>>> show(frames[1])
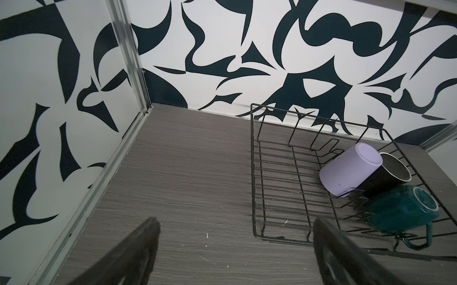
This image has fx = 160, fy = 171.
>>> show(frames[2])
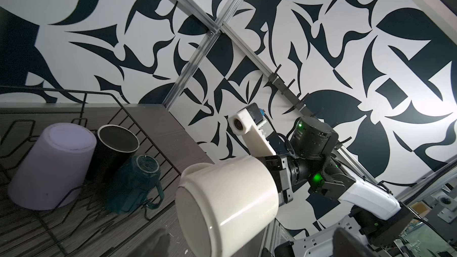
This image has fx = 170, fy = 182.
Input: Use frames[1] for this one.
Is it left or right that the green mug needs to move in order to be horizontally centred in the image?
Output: left
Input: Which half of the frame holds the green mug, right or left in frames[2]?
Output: left
